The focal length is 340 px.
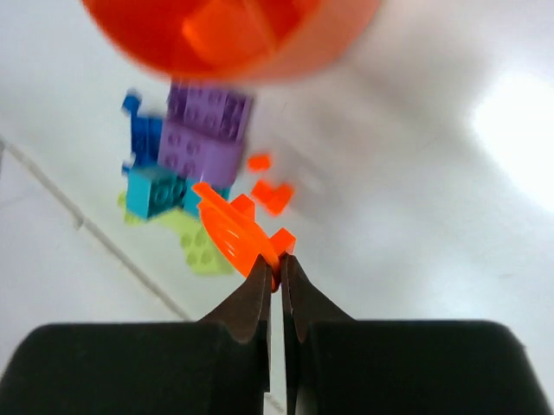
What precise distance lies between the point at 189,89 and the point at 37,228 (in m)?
0.287

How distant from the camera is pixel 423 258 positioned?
0.227 metres

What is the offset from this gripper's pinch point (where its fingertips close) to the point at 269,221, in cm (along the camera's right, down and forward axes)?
(-0.8, -1.4, 11.8)

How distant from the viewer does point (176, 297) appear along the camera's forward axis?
13.28 inches

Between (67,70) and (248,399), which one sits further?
(67,70)

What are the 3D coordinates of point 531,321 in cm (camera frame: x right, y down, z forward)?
(15.5, 6.9, 21.0)

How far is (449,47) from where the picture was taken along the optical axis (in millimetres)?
186

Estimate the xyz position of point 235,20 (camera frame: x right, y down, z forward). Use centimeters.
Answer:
(-3.0, -11.8, 20.8)

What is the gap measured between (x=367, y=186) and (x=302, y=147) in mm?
52

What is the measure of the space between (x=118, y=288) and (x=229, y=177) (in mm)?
211

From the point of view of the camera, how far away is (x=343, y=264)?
0.828 ft

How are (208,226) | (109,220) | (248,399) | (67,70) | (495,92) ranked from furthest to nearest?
(109,220) > (67,70) > (495,92) > (208,226) > (248,399)

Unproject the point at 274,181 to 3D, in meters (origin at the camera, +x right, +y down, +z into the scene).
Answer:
(-0.006, -0.022, 0.255)

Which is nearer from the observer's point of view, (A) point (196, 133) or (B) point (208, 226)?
(B) point (208, 226)

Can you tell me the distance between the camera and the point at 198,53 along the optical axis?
0.671 feet

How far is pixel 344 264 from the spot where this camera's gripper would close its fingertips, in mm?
115

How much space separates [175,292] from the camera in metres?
0.335

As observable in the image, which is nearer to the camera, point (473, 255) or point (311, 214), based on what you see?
point (473, 255)

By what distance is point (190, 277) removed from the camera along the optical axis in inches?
12.62

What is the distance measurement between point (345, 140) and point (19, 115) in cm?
34.4

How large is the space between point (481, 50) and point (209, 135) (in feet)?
0.555

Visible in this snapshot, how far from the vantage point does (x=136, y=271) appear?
0.350m

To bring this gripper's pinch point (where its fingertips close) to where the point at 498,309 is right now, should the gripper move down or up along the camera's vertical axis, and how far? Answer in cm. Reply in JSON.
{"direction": "down", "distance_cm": 4.2}

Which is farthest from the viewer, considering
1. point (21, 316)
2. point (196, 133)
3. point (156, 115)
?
point (21, 316)

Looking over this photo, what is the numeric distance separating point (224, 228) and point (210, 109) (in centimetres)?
12.3

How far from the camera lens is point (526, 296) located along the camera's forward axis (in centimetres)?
20.8

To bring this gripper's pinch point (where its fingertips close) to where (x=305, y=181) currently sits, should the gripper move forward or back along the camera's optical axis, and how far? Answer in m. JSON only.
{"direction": "forward", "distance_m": 0.096}
